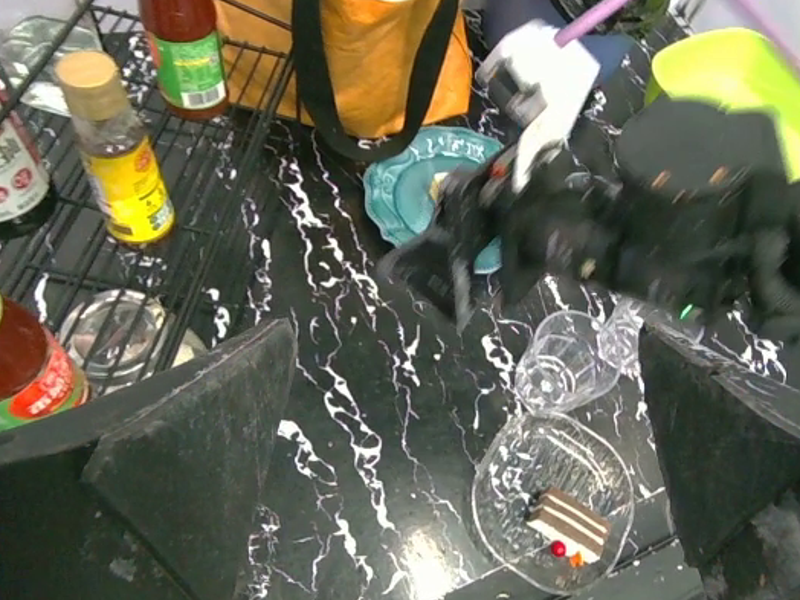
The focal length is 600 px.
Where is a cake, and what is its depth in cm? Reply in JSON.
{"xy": [568, 524], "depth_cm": 51.0}
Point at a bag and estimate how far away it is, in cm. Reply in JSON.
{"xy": [382, 64], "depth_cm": 60.3}
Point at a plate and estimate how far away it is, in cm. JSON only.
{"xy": [399, 203], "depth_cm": 67.0}
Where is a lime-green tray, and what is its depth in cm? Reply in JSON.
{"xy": [732, 66], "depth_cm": 92.7}
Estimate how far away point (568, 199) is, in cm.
33.1
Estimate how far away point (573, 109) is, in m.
0.31
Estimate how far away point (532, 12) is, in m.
0.71
